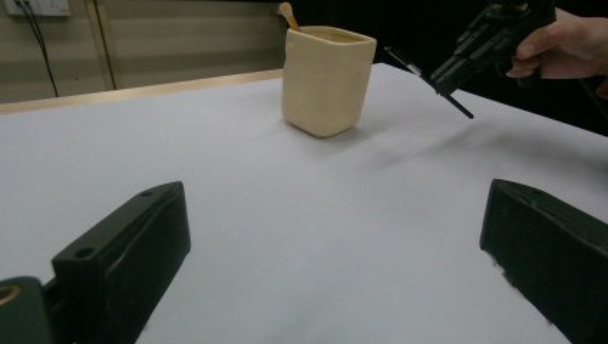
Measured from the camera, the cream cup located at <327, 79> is 32.8 cm away.
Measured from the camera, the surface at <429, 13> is 108.4 cm away.
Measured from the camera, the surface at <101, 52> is 127.3 cm away.
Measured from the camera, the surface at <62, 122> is 33.3 cm away.
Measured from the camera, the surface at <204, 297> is 18.4 cm away.
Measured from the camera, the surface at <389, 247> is 23.7 cm away.
